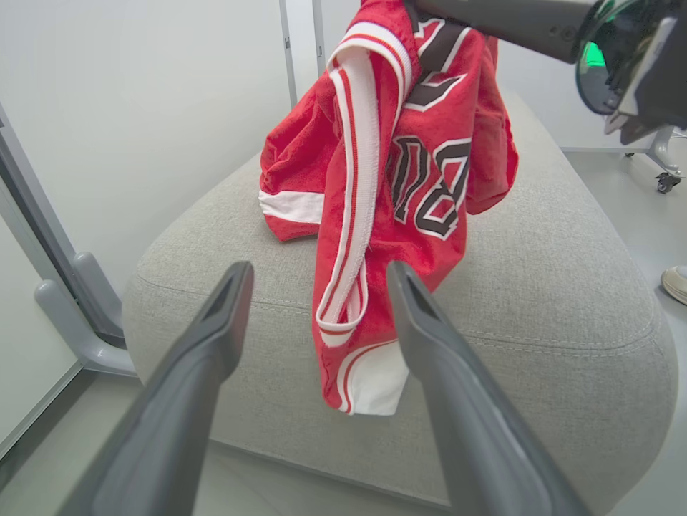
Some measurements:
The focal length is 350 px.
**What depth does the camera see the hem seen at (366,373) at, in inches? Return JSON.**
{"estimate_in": 8.8}

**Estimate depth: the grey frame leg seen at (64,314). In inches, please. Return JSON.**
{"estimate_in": 22.5}

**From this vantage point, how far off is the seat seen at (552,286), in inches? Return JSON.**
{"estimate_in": 11.5}

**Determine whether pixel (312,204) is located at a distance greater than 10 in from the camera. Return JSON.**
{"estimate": true}

